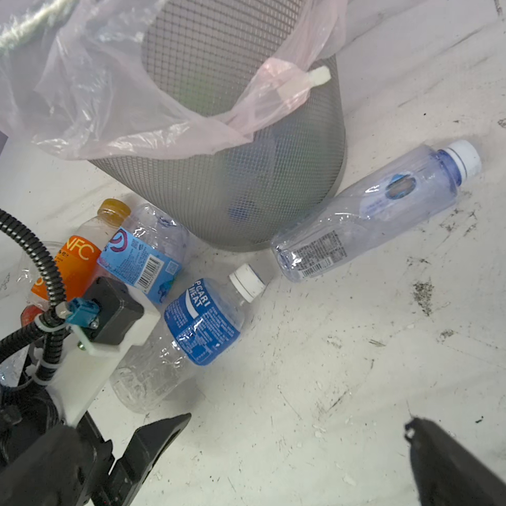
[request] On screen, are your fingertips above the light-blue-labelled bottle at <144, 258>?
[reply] No.
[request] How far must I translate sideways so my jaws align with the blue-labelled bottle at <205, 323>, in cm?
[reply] Approximately 2.6 centimetres left.
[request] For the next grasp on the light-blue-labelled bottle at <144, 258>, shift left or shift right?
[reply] Hmm, left.
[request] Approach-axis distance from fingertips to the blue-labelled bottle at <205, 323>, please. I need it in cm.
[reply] The blue-labelled bottle at <205, 323>: 17.8 centimetres.
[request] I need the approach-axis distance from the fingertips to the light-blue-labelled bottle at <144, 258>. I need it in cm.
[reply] Approximately 27.0 centimetres.
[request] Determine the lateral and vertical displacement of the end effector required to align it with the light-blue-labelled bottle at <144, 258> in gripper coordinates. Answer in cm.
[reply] Shift 9.9 centimetres left and 9.9 centimetres down.
